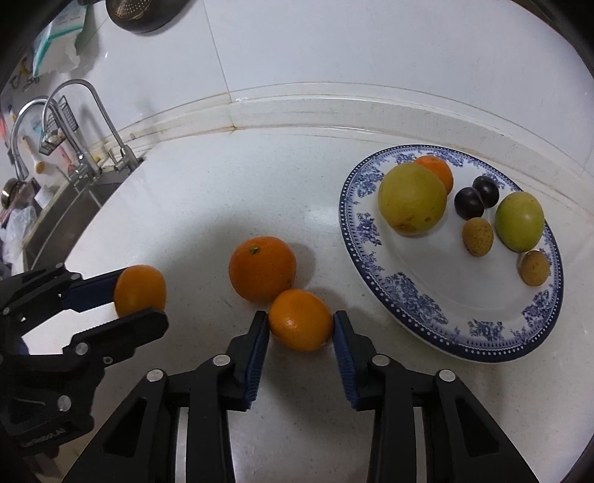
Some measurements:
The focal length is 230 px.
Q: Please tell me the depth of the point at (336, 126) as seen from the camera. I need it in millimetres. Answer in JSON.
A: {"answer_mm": 262}
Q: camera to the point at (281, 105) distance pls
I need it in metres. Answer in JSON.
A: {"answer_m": 0.261}
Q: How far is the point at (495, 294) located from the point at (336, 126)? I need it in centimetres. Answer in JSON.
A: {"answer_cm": 26.0}
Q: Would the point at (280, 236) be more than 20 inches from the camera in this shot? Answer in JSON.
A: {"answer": false}
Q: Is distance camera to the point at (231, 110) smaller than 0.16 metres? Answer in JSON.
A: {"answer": false}
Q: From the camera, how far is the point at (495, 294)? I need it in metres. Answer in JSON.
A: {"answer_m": 0.113}
